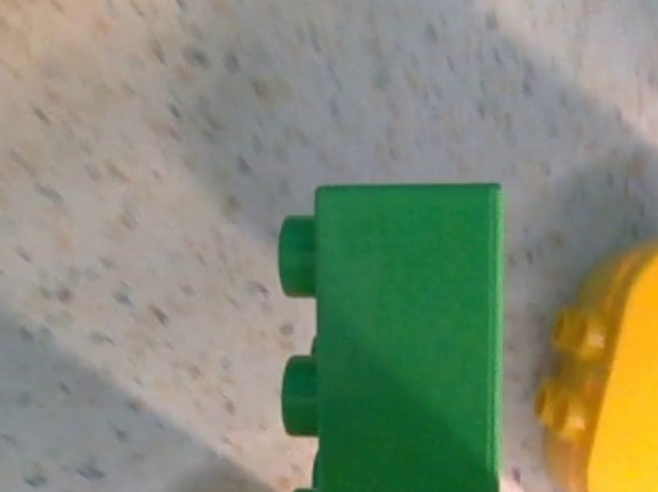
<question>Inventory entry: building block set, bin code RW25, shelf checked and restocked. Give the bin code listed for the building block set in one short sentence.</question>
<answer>The bin code is RW25.</answer>
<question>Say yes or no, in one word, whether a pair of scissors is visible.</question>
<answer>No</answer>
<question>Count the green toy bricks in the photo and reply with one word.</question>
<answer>One</answer>
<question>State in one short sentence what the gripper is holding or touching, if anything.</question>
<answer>No gripper is visible, so nothing can be seen being held or touched.</answer>
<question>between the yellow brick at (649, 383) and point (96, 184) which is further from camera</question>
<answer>It would be point (96, 184).</answer>
